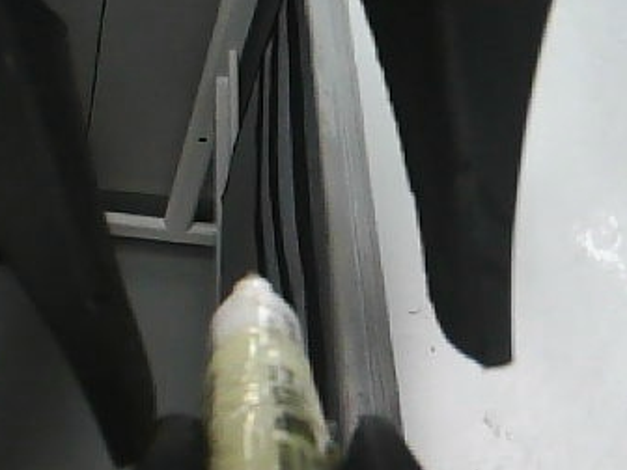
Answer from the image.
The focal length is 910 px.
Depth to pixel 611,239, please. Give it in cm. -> It's roughly 28.6 centimetres from the lens.
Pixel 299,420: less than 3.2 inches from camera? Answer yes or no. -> no
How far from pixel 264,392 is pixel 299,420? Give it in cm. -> My estimate is 0.8 centimetres.
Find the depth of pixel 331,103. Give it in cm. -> The camera is 37.1 centimetres from pixel 331,103.
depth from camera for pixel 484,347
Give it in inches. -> Pixel 484,347 sits about 5.4 inches away.
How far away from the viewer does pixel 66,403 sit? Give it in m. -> It's 1.163 metres away.
